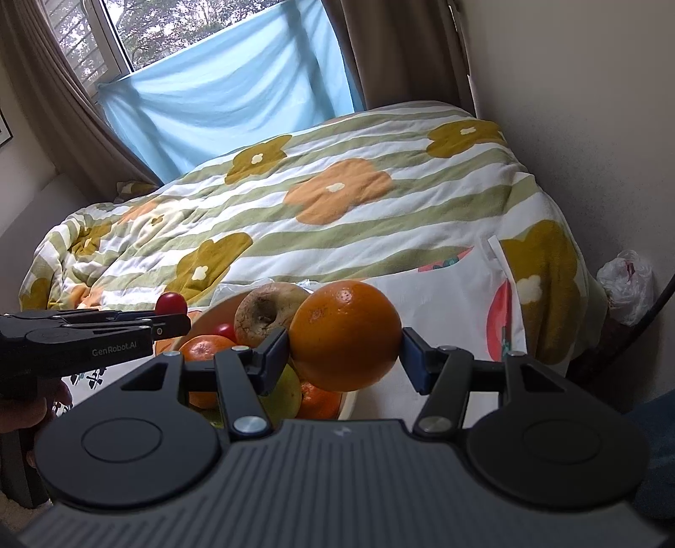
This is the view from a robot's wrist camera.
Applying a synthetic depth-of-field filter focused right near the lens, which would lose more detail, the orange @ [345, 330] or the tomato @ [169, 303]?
the tomato

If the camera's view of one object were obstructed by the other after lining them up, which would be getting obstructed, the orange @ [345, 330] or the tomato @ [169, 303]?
the tomato

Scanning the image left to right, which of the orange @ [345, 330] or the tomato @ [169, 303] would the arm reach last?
the orange

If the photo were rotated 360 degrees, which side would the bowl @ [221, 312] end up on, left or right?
left

